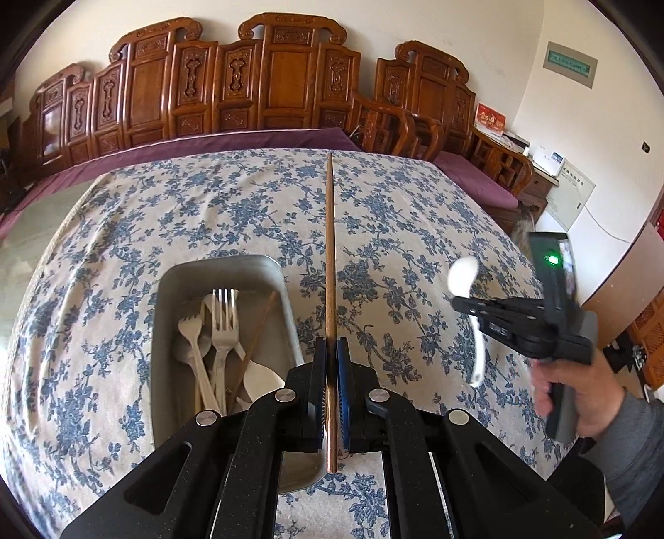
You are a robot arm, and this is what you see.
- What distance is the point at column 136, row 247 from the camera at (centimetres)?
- ~28.6 centimetres
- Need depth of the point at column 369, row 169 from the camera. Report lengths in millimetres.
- ~562 millimetres
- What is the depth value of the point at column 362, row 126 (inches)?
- ~39.3 inches
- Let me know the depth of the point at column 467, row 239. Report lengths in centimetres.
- ~43.8 centimetres
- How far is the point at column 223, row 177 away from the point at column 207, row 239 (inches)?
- ~7.9 inches
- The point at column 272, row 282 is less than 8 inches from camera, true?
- No
